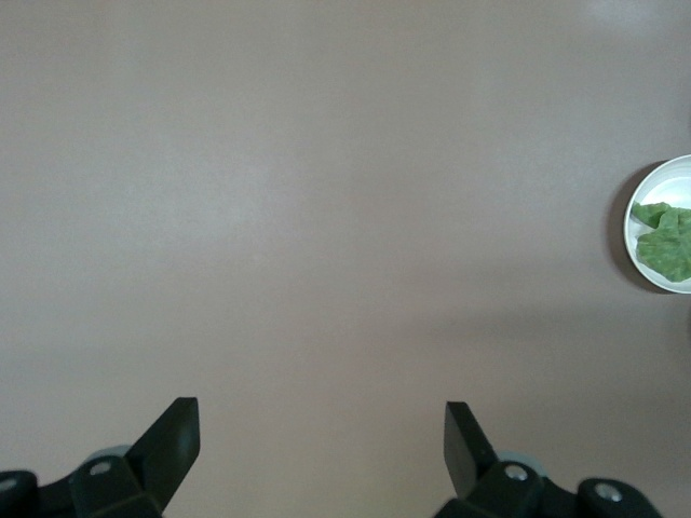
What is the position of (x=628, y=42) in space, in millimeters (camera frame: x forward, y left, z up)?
(593, -400, 316)

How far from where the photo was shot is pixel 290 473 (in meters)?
0.655

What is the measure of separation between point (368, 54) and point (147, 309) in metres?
0.501

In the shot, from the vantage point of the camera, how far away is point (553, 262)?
621 millimetres

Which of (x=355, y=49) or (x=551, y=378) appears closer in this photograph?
(x=355, y=49)

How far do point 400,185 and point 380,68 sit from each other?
169 mm

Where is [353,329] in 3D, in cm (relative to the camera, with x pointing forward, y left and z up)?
(63.3, -0.7, -10.0)

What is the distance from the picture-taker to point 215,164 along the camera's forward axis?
0.614 m

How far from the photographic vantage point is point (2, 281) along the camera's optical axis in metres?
0.633

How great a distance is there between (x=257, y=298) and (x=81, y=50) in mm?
442

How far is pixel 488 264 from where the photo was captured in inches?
24.51

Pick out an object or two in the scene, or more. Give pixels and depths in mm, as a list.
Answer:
- lettuce (663, 242): 601 mm
- beige-pink plate (646, 192): 601 mm

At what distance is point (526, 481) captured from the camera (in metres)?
0.100

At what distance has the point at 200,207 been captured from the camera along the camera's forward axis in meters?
0.620

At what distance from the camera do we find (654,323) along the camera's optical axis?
0.628 meters

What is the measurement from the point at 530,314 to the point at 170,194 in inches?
22.38
